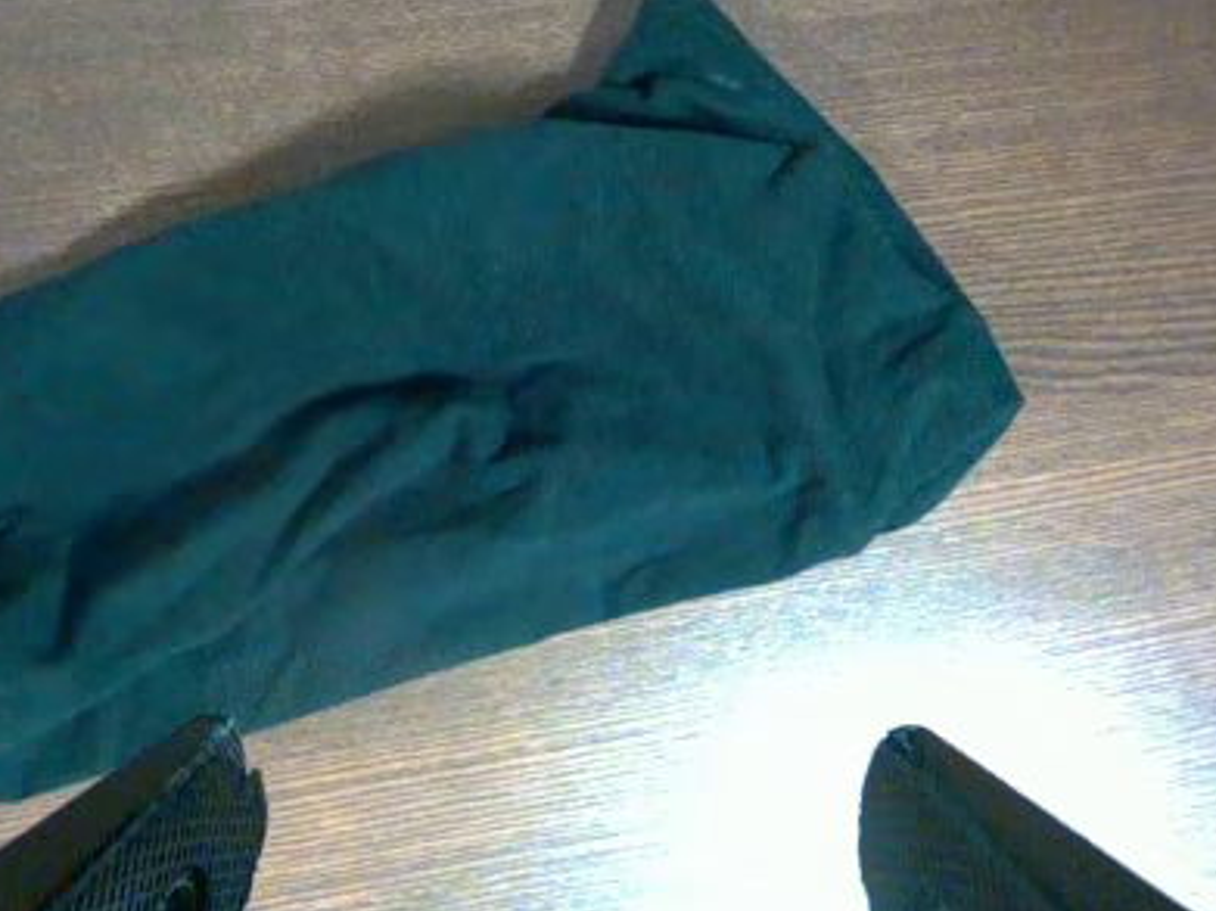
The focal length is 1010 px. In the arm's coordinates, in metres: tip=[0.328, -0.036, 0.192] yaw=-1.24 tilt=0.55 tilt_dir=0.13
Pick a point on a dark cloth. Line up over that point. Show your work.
Dark cloth: pixel (552, 377)
Going straight down, the gripper lands at: (481, 602)
Gap right in the image ≈ 0.020 m
Gap up in the image ≈ 0.063 m
Image right, in the arm's axes = (cos(yaw), sin(yaw)) = (cos(-1.24), sin(-1.24)) = (0.325, -0.946)
Image up, in the arm's axes = (-sin(yaw), cos(yaw)) = (0.946, 0.325)
Move = gap right × image right + gap up × image up = 0.020 × (0.325, -0.946) + 0.063 × (0.946, 0.325) = (0.066, 0.002) m
New position = tip + move = (0.328, -0.036) + (0.066, 0.002) = (0.394, -0.034) m
Length of the move = √(0.066² + 0.002²) = 0.066 m
Lined up already (within 0.02 m)? 0.066 ≥ 0.02, so no
